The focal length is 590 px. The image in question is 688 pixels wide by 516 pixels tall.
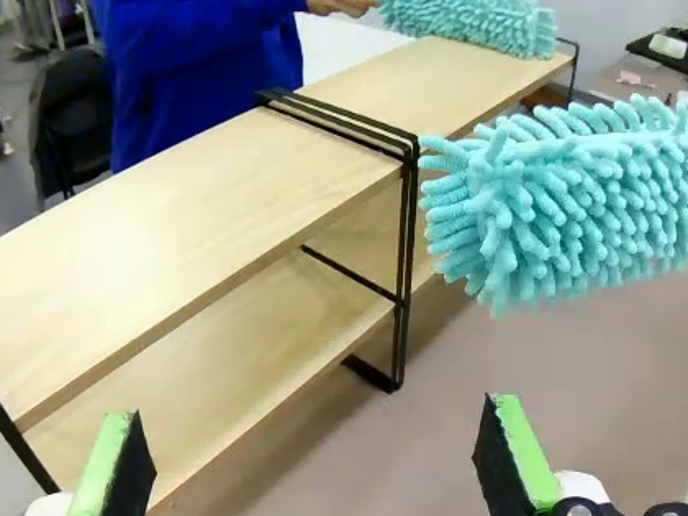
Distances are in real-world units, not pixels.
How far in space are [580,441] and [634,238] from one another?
482 mm

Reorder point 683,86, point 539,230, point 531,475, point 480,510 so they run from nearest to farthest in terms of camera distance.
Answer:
point 531,475 → point 539,230 → point 480,510 → point 683,86

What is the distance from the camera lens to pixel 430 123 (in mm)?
605

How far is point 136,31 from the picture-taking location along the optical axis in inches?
29.02

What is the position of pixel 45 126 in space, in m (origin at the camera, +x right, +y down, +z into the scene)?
(-0.812, -0.363, 1.455)

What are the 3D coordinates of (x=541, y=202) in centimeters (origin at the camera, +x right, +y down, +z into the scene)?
(9.6, -2.7, 27.7)

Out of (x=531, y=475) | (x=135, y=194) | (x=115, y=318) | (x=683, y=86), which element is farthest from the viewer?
(x=683, y=86)

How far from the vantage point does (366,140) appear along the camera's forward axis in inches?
22.00

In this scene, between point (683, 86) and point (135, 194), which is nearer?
point (135, 194)

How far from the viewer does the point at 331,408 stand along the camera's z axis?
2.415 ft

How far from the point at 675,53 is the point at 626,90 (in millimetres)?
562

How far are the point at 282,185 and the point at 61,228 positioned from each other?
197mm

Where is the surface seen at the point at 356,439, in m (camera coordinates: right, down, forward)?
(0.016, 0.221, 0.701)

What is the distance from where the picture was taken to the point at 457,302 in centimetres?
88.4

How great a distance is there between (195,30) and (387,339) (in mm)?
513

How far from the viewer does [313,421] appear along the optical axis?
0.722 m

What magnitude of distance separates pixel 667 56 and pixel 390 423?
2.027 meters

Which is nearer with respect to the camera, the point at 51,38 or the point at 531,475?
the point at 531,475

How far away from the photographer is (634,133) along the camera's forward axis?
301 mm

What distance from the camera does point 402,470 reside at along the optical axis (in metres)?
0.666

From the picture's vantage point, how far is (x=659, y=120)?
31.1 centimetres

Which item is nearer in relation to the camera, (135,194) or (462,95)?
(135,194)

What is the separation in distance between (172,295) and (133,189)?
6.07 inches
